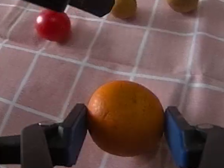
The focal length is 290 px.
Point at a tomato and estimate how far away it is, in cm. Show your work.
Location: (53, 26)
Edges: (35, 23), (71, 30)
Span in pixels = sqrt((71 - 35)**2 + (30 - 23)**2) = 37 px
Actual span ~ 3.0 cm
Distance = focal length * actual span / span in pixels = 290 * 3.0 / 37 = 23.5 cm
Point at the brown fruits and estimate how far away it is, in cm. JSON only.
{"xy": [124, 5], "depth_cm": 23.3}
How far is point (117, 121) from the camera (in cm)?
12.5
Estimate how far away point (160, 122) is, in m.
0.131
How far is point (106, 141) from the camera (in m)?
0.127
